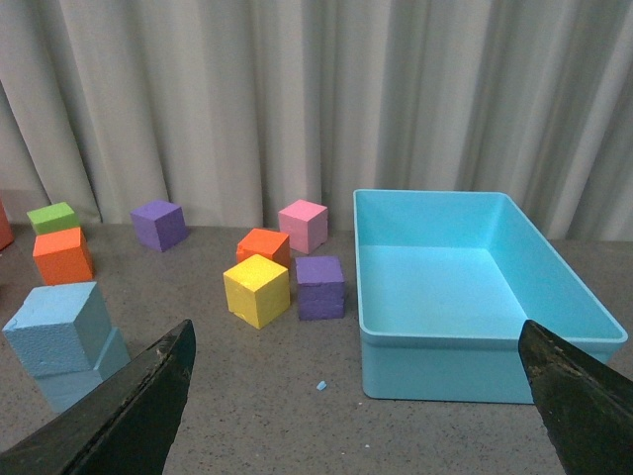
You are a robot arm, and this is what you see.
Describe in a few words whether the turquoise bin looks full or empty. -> It looks empty
Judging from the image, how far is the turquoise bin near (465, 351) from the point at (421, 243)? A rough figure will do. Write numbers in words. -> thirty-three centimetres
the depth at the turquoise bin near (465, 351)? A rough figure will do. Write numbers in words. -> thirty-five centimetres
How far do you reckon the point at (394, 445) is from the point at (154, 179)? A rough figure will do. Write numbers in words. -> fifty-seven centimetres
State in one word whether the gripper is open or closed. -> Open
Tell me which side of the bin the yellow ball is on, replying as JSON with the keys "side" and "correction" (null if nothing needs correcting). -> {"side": "left", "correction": "The yellow object is a cube-shaped block, not a ball."}
